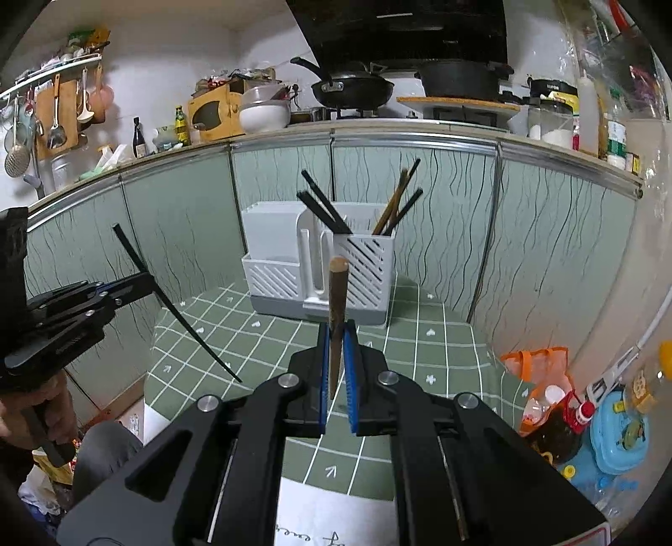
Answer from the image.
Query: The spot at (248, 340) closer than 80 cm to the lens?
[A] Yes [B] No
Result: A
Query: Report the depth value at the spot at (438, 324).
[A] 100 cm [B] 26 cm [C] 41 cm [D] 64 cm
Result: C
Query: The spot at (296, 237): more than 20 cm from the lens or not?
[A] Yes [B] No
Result: A
